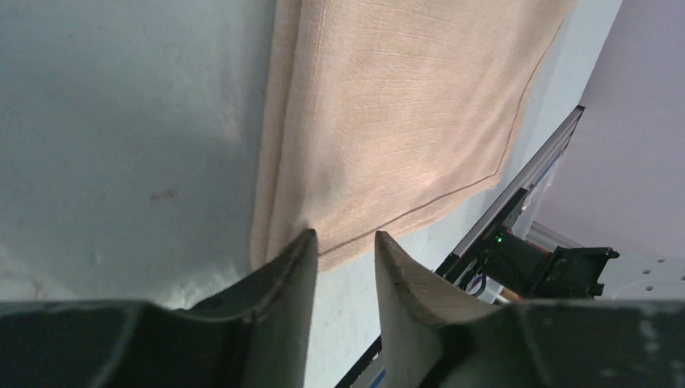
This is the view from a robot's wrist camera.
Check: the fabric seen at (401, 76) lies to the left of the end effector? no
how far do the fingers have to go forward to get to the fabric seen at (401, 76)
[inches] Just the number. 2.0
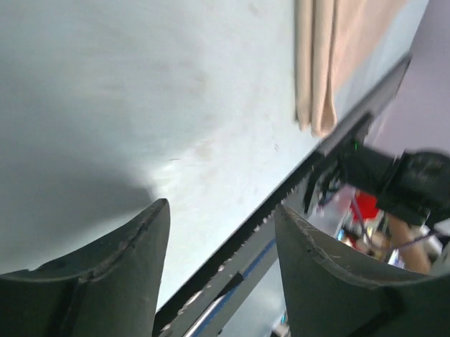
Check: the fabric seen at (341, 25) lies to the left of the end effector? no
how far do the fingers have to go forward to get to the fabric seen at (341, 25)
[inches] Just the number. 5.9
